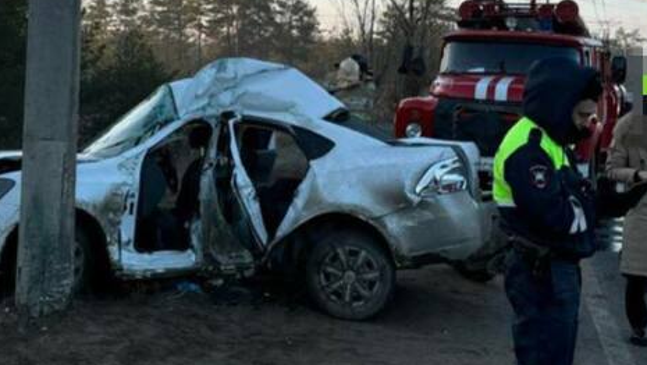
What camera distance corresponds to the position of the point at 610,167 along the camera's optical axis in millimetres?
5980

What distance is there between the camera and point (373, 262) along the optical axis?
697cm

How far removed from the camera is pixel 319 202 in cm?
702

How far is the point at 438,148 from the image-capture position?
7275mm

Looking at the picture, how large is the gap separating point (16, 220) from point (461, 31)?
6.93 meters

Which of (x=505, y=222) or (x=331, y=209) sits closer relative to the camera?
(x=505, y=222)

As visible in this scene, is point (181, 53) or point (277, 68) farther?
point (181, 53)

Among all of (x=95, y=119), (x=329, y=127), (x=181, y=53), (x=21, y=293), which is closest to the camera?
(x=21, y=293)

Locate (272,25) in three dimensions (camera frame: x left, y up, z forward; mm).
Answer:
(3306, 10108, 62248)

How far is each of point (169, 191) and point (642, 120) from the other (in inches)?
151

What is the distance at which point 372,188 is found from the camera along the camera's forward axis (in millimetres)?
6991

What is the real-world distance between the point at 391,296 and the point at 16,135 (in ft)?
84.5

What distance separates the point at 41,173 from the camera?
6289mm

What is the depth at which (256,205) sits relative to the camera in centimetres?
719

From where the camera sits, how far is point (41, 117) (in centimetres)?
630

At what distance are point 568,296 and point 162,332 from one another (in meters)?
3.24

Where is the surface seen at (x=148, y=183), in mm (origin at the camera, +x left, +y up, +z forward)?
(1306, -6, 7227)

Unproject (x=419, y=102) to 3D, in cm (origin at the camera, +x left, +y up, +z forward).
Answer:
(-109, 91, 1087)

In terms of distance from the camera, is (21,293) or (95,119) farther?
(95,119)

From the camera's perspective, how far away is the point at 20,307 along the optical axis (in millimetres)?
6196

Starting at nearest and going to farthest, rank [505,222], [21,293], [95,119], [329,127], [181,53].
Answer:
[505,222] → [21,293] → [329,127] → [95,119] → [181,53]

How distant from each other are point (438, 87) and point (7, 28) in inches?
897

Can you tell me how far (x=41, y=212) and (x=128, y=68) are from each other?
27731mm
